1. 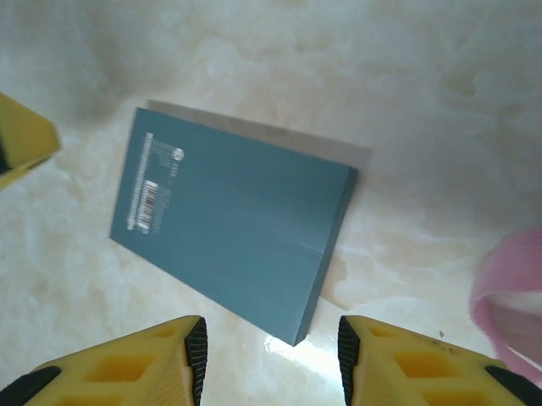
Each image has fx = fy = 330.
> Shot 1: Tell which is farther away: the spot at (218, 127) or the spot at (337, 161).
The spot at (218, 127).
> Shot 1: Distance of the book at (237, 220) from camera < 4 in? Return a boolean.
False
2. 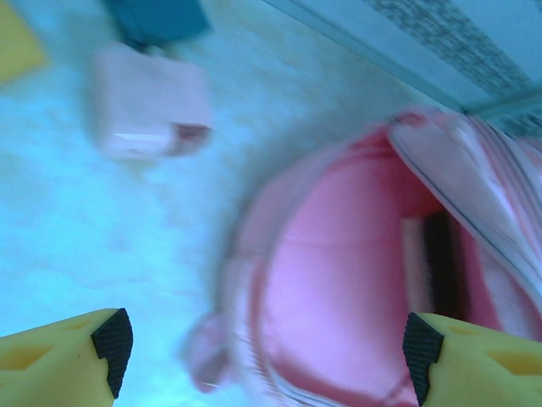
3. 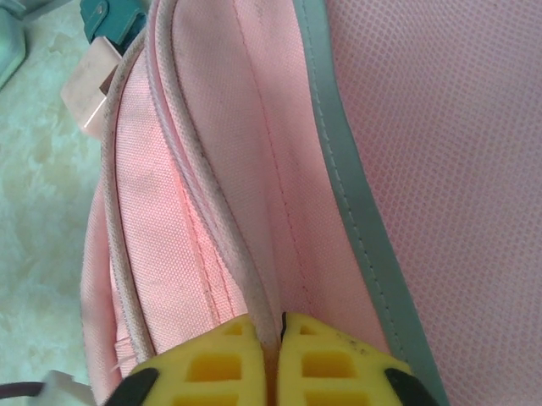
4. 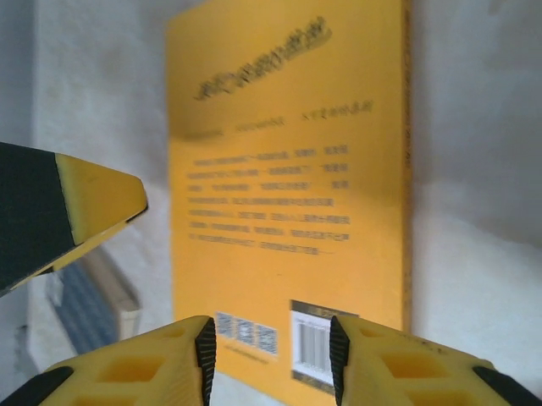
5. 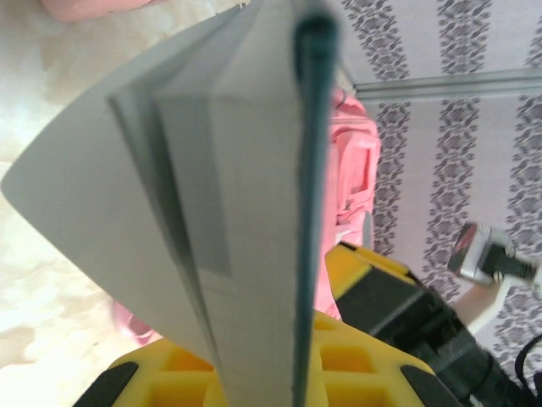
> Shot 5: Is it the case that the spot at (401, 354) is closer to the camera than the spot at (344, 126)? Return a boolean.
True
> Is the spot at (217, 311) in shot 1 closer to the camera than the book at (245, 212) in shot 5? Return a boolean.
False
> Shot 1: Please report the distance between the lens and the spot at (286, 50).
Approx. 7 in.
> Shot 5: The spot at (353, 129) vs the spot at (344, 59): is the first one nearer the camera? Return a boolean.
True
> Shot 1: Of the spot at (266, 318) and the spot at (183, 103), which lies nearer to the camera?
The spot at (266, 318).
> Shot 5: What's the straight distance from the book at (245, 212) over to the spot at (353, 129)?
Approx. 18 in.
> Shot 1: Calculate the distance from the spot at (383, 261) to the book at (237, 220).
Approx. 3 in.
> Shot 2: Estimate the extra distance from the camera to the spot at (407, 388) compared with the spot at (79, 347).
Approx. 11 in.
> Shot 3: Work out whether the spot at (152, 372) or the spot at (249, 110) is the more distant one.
The spot at (249, 110).
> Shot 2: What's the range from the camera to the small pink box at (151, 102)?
Approx. 9 in.
